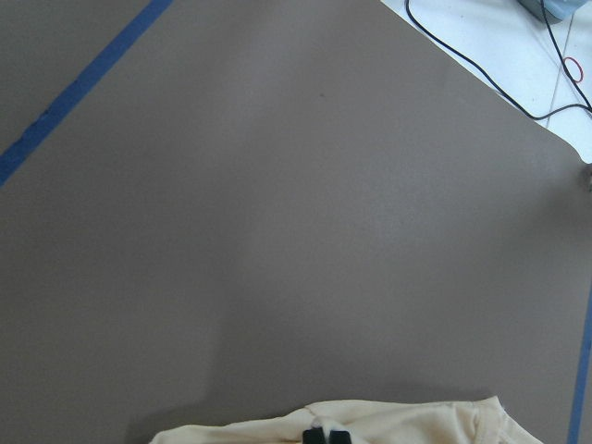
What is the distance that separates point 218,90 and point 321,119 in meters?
0.073

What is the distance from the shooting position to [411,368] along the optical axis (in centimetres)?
27.2

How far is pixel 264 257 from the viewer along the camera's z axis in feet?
0.840

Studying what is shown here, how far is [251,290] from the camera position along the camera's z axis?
247 mm

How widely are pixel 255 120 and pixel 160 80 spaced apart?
0.205 ft

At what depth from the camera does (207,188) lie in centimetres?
25.4

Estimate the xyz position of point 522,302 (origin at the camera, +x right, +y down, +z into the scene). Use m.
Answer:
(0.170, 0.059, 0.323)

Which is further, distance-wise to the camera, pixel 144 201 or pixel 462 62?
pixel 462 62

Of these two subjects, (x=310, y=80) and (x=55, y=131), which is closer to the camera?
(x=55, y=131)

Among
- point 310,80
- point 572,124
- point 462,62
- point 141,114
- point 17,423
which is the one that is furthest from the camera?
point 572,124

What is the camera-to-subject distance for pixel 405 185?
312 millimetres

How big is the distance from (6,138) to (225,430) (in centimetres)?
18.7

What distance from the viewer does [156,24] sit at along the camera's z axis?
0.889ft

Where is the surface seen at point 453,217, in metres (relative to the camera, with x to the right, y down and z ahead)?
(0.117, -0.005, 0.322)

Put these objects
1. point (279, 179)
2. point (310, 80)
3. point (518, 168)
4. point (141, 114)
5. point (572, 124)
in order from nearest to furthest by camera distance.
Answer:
point (141, 114) < point (279, 179) < point (310, 80) < point (518, 168) < point (572, 124)

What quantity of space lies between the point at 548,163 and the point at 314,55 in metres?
0.231

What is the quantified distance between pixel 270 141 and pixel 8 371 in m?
0.186

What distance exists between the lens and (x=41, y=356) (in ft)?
0.656

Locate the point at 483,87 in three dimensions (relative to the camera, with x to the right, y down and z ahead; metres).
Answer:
(0.163, -0.120, 0.375)

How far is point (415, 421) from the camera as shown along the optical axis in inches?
10.22

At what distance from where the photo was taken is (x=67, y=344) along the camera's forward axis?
205 mm

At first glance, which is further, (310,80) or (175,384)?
(310,80)

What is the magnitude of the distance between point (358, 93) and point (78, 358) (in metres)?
0.248
